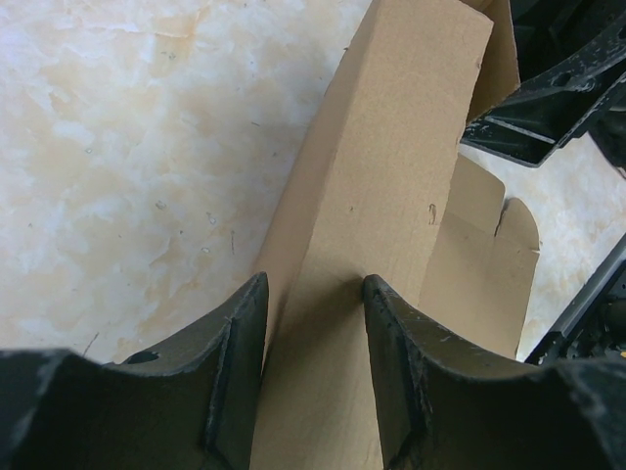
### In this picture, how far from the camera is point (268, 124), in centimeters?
About 33.2 centimeters from the camera.

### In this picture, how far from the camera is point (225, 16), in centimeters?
About 32.8 centimeters from the camera.

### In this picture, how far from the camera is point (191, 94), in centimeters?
About 30.8 centimeters from the camera.

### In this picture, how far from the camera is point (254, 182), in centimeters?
About 32.0 centimeters from the camera.

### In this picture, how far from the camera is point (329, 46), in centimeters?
About 36.8 centimeters from the camera.

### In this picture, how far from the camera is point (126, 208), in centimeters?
About 27.8 centimeters from the camera.

